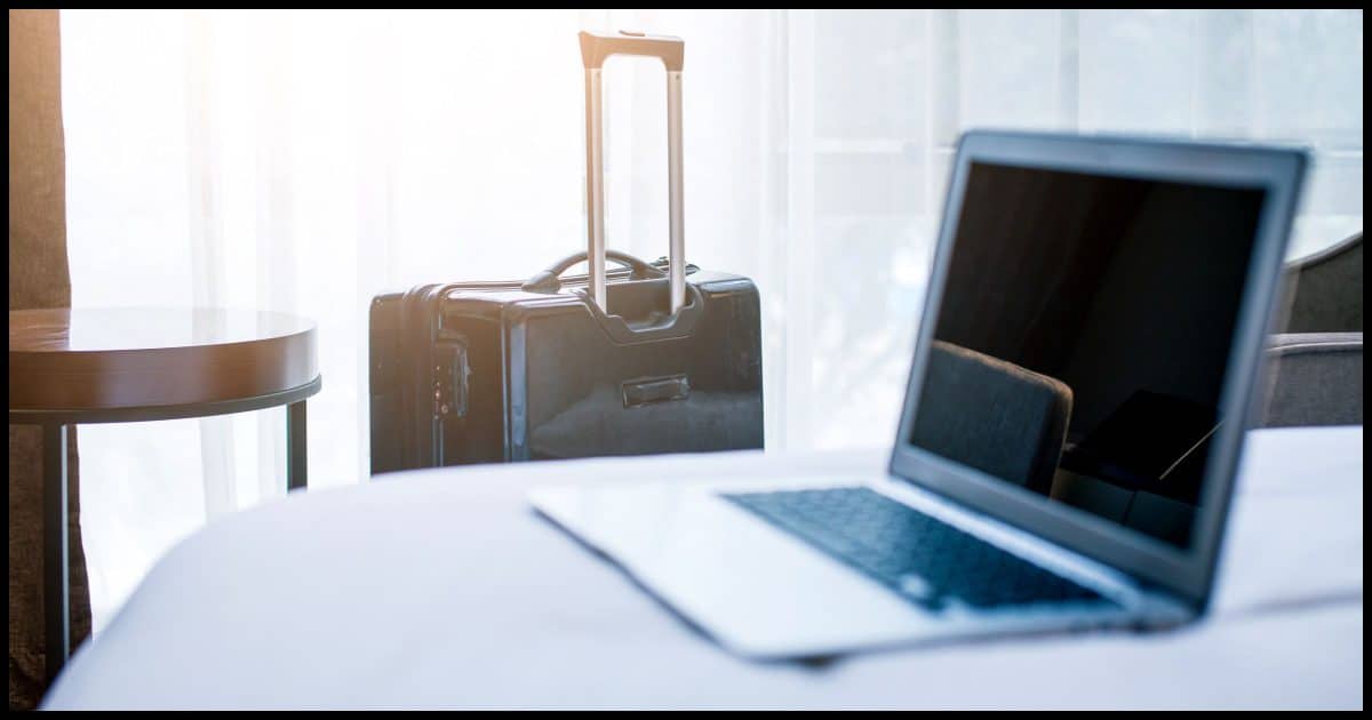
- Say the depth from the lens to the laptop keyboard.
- 119.7 cm.
